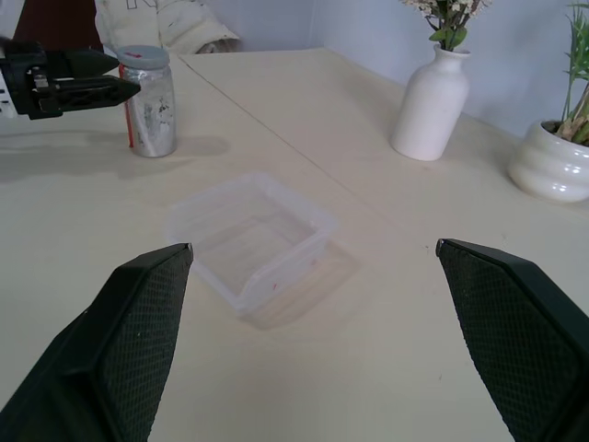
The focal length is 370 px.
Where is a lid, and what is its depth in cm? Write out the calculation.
Pixel: (140, 57)
Edges: (118, 57), (168, 57)
Apparent span = 168 - 118 = 50 px
True span ≈ 4.6 cm
Depth = focal length · true span / apparent span = 370 · 4.6 / 50 = 34.0 cm
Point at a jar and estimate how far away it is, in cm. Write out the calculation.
Pixel: (150, 110)
Edges: (141, 45), (157, 157)
Apparent span = √((157 - 141)² + (157 - 45)²) = 113 px
True span ≈ 11.3 cm
Depth = focal length · true span / apparent span = 370 · 11.3 / 113 = 37.0 cm
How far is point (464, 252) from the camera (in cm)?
8.7
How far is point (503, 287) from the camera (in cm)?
7.3
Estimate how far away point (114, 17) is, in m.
1.094
